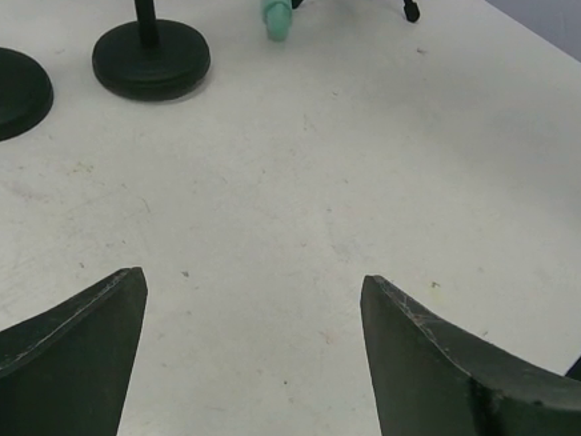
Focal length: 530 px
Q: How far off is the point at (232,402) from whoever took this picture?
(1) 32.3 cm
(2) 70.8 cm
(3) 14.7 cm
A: 1
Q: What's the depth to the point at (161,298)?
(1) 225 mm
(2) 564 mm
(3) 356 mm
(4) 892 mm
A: 3
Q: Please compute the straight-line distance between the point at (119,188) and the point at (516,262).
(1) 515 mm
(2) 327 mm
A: 2
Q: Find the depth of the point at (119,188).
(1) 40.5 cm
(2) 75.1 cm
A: 1
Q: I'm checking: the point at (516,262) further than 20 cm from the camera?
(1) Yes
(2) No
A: 1
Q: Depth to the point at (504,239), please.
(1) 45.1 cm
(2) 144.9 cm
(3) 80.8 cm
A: 1
